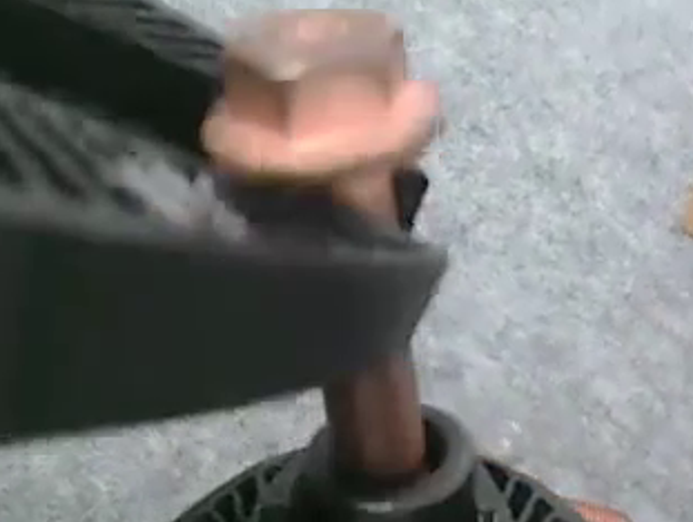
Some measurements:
The spot at column 495, row 148 vs the spot at column 206, row 371: is the first one nearer the camera?
Nope.

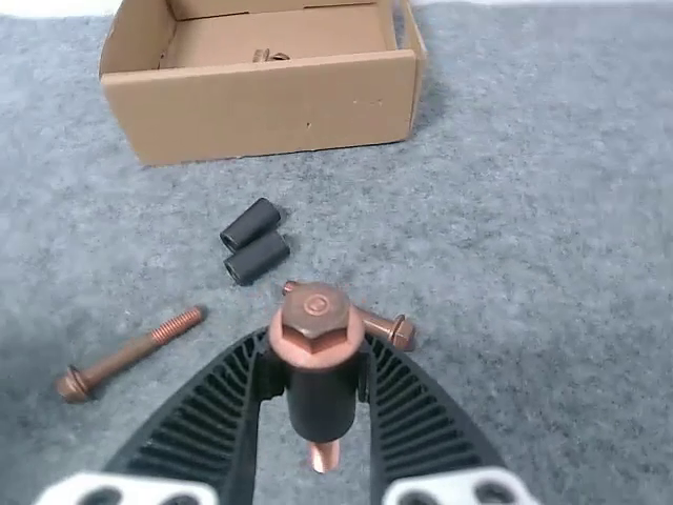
The sleeved bolt located at column 317, row 319 vs the spot at column 553, row 81: is the first one nearer the camera?
Yep.

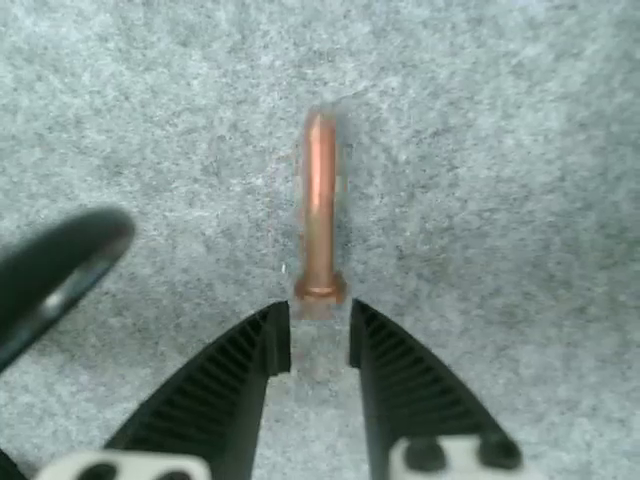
The copper bolt located at column 320, row 200 vs the spot at column 382, row 343: is the first one nearer the camera?
Nope.

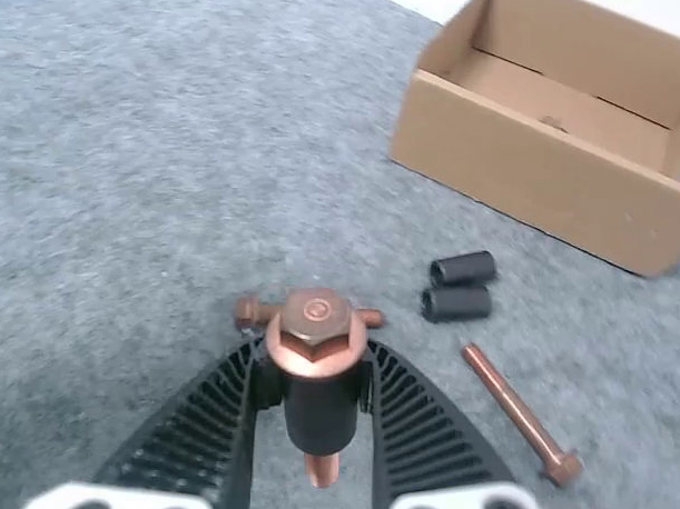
The spot at column 57, row 149 vs the copper bolt located at column 315, row 333: is the first one nearer the camera?
Nope.

